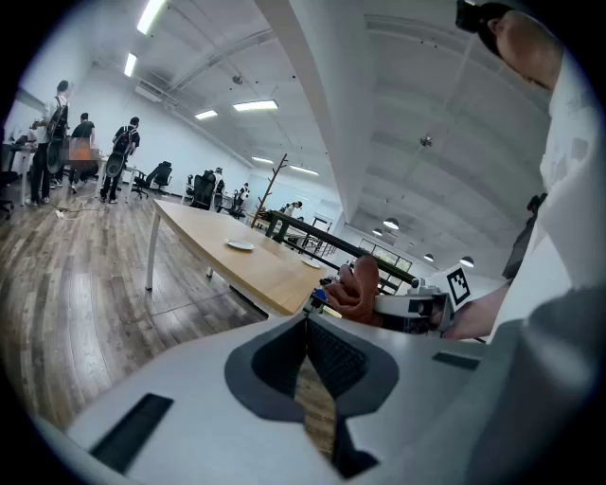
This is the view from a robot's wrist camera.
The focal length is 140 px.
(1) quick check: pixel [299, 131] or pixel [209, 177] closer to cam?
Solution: pixel [209, 177]
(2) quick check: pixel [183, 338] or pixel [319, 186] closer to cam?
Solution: pixel [183, 338]
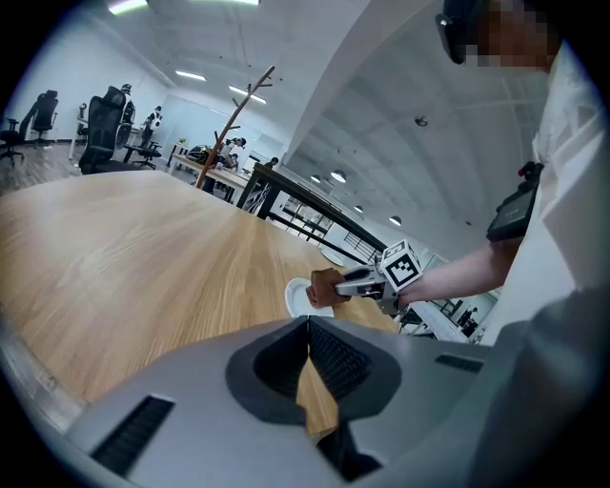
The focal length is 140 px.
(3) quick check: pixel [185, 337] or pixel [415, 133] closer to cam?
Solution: pixel [185, 337]
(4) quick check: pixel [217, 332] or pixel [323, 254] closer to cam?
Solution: pixel [217, 332]
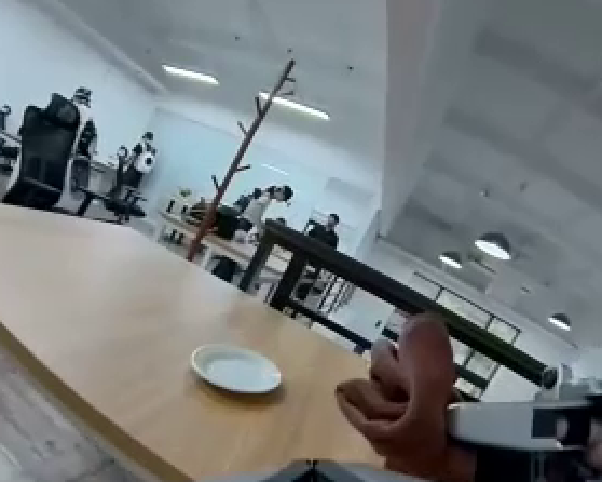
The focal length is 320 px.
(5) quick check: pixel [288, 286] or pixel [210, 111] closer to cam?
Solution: pixel [288, 286]
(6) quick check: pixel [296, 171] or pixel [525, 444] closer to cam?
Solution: pixel [525, 444]
